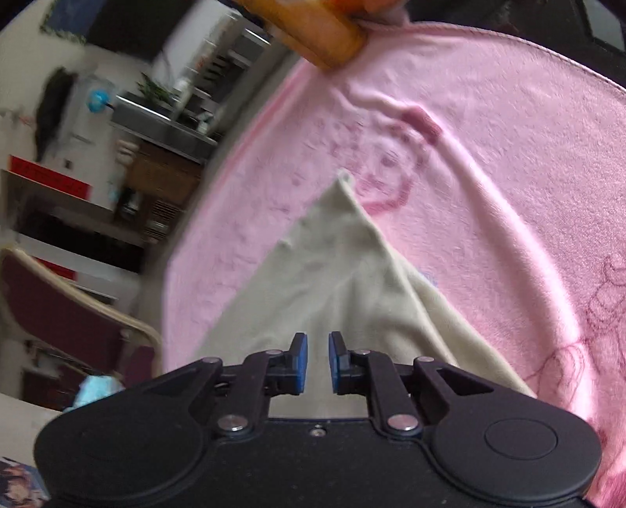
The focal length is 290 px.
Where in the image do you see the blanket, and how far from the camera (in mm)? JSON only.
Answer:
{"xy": [508, 136], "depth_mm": 130}

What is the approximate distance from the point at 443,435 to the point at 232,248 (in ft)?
0.919

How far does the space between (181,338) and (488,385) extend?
35.1 centimetres

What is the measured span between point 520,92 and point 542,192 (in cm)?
7.6

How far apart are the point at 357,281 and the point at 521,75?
18.5 centimetres

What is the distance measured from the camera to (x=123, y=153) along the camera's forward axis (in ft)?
5.640

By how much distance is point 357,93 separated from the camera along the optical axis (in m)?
0.228

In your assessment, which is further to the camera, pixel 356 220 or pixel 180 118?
pixel 180 118

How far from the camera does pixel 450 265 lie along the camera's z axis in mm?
142

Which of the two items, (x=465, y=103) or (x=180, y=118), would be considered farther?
(x=180, y=118)

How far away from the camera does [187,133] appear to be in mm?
1917

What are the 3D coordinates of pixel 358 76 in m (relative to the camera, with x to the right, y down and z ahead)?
(0.039, -0.189, 0.235)

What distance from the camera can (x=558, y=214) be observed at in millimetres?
105

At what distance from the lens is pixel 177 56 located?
4.815 ft

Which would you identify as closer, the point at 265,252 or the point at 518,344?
the point at 518,344

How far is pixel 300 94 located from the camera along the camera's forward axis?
11.68 inches

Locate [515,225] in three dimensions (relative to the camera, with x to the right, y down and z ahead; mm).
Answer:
(99, -23, 121)

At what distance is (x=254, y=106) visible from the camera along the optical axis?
1.380 metres
